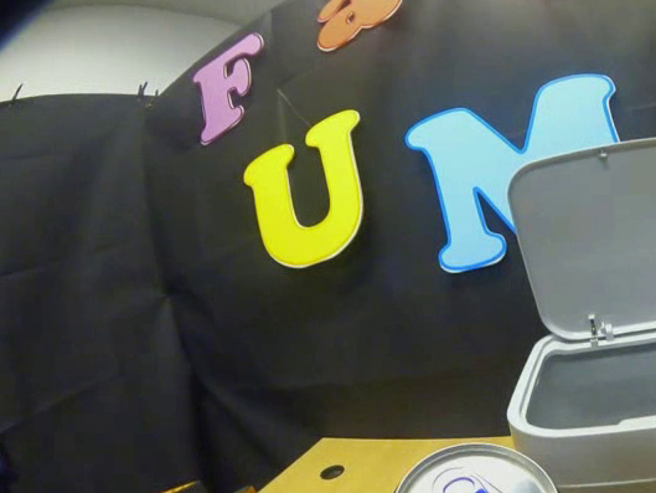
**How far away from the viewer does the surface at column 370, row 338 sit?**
Approximately 0.721 meters

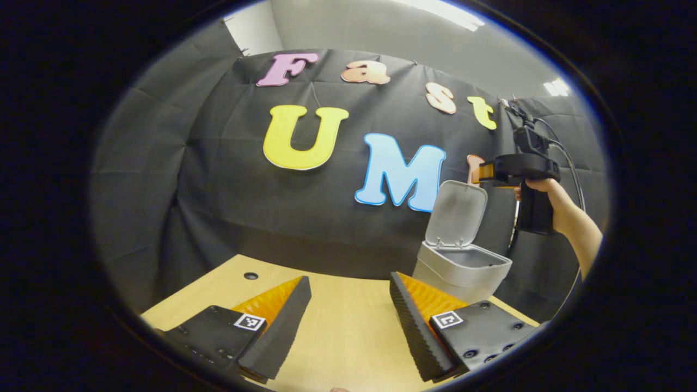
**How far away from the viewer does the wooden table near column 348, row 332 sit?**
Approximately 0.345 meters

